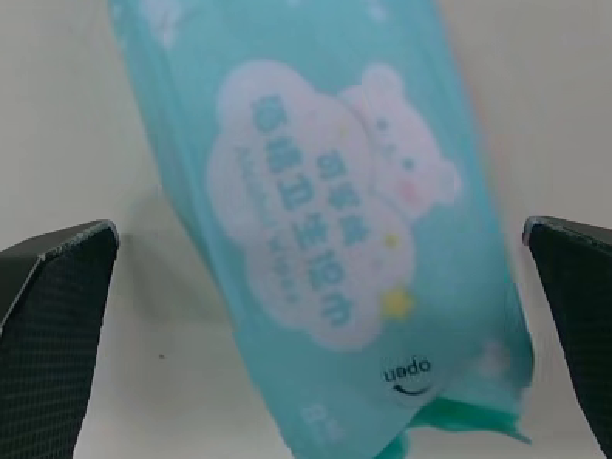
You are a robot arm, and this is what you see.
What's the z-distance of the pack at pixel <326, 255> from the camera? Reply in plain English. The camera is 8.2 centimetres from the pack at pixel <326, 255>.
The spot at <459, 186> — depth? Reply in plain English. Somewhere near 8.5 centimetres.
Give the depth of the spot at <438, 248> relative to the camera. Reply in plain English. Somewhere near 8.5 centimetres.
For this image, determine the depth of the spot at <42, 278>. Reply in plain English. 7.2 centimetres or so.
